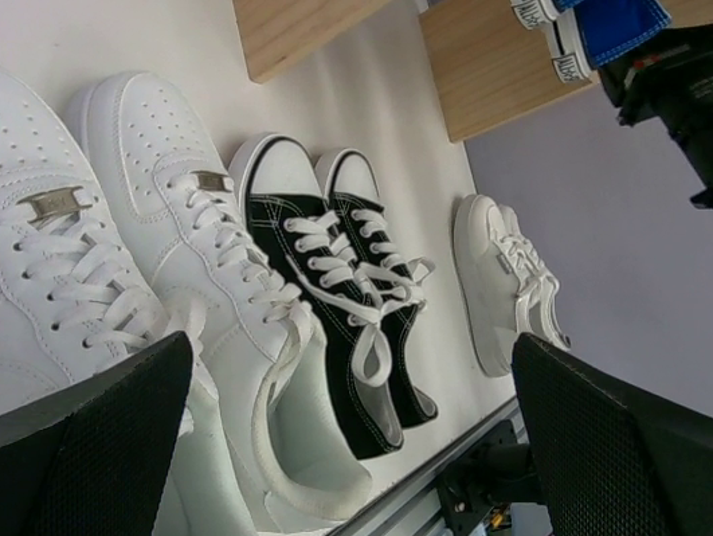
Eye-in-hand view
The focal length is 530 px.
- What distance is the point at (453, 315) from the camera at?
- 642 millimetres, roughly.
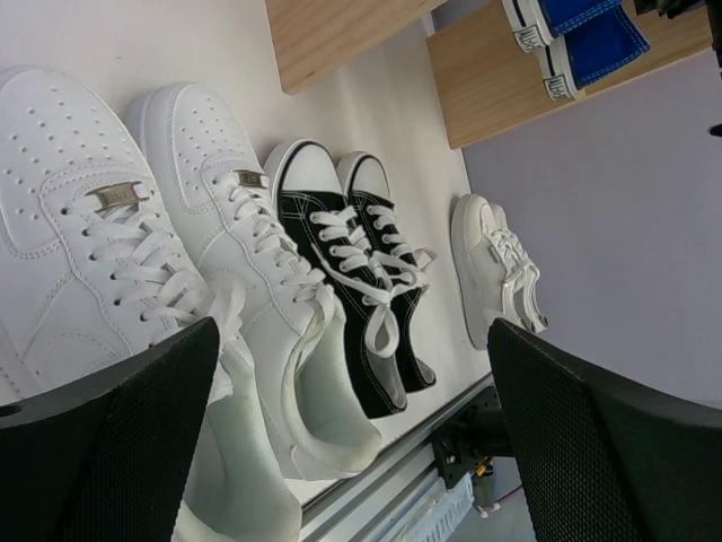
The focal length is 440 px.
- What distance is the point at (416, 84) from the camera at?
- 687 millimetres, roughly.
